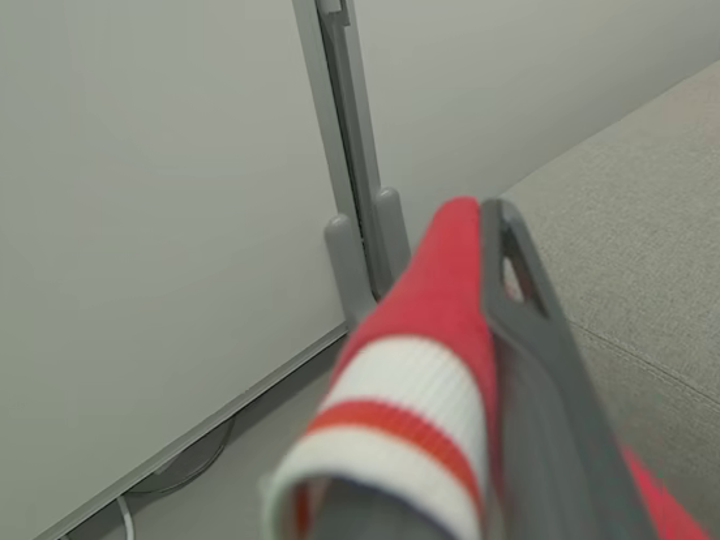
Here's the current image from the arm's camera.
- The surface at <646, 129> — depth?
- Estimated at 635 mm.
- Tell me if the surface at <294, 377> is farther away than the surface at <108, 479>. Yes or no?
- Yes.
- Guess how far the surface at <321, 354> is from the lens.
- Roughly 985 mm from the viewpoint.
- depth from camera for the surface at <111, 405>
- It's 742 mm away.
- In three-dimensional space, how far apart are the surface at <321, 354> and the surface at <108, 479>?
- 310 mm
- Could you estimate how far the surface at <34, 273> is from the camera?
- Maybe 637 mm.
